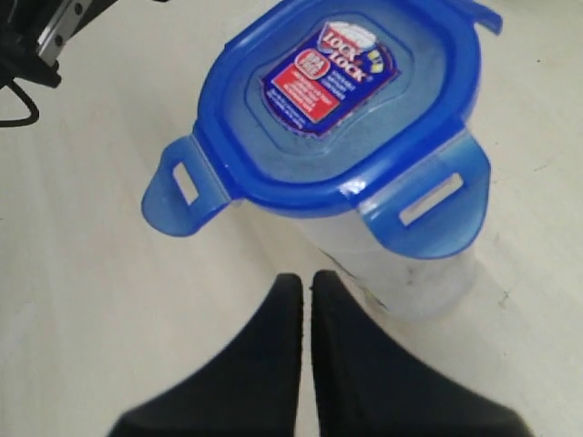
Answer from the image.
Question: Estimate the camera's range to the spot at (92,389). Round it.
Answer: approximately 33cm

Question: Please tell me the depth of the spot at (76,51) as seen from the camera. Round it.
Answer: approximately 54cm

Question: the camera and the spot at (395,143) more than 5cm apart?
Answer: yes

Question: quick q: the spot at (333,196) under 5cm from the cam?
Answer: no

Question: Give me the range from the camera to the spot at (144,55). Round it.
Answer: approximately 48cm

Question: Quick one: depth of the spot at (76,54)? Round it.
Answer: approximately 54cm

